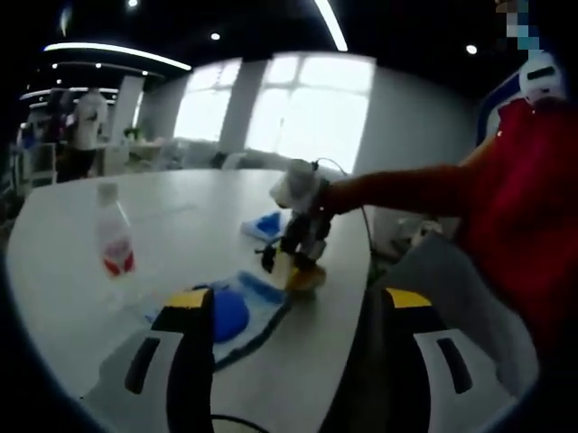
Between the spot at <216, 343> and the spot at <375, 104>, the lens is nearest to the spot at <216, 343>.
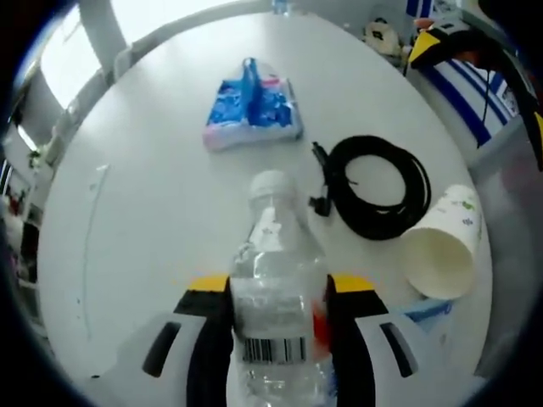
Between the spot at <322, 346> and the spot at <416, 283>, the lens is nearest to the spot at <322, 346>.
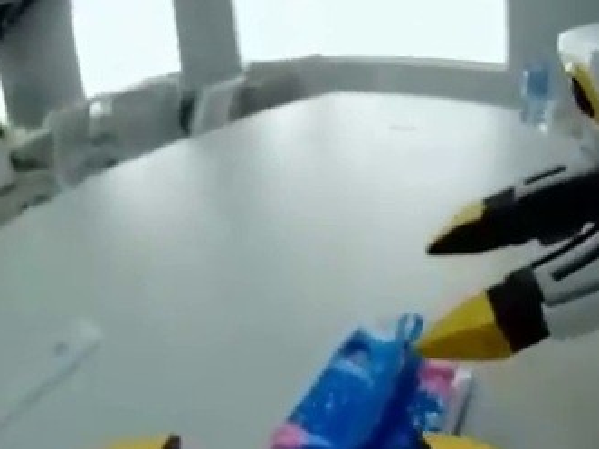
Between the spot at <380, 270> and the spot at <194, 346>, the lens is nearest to the spot at <194, 346>.
